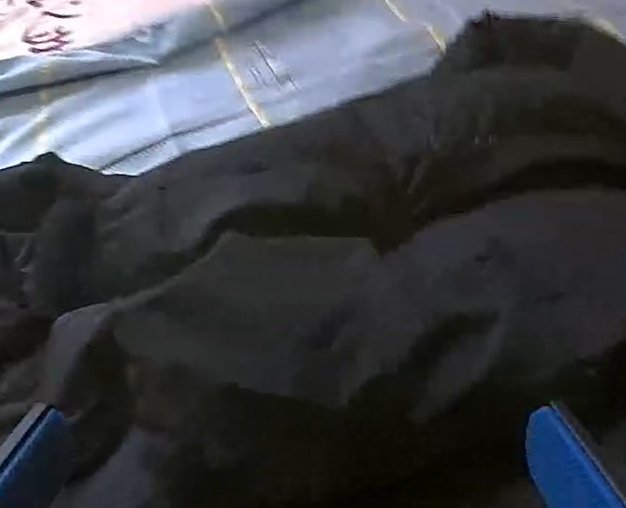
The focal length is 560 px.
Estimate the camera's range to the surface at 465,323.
144 millimeters

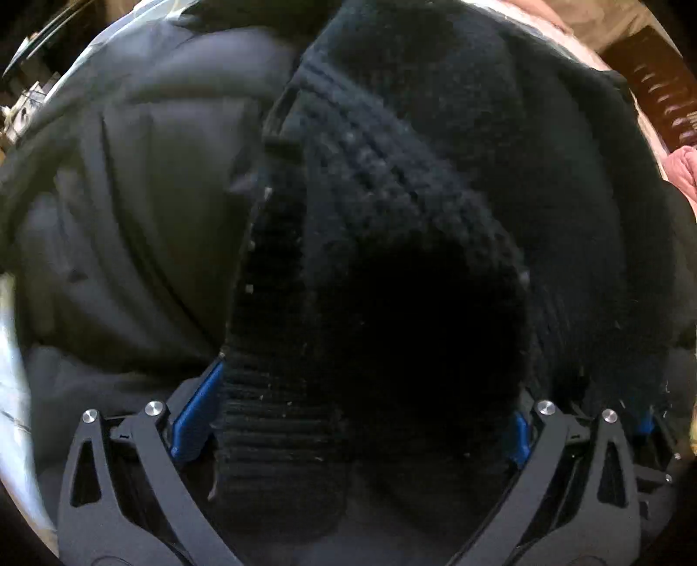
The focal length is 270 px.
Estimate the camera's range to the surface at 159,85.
90 millimeters

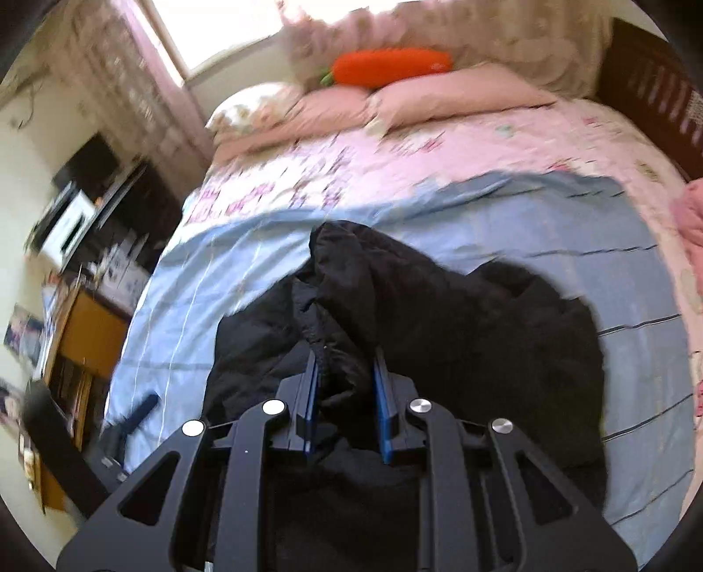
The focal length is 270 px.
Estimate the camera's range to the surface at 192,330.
505 millimeters

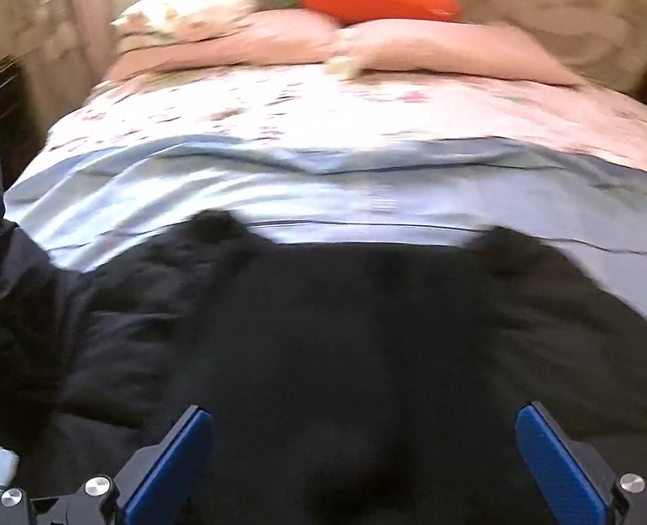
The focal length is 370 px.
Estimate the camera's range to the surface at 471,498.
193 millimeters

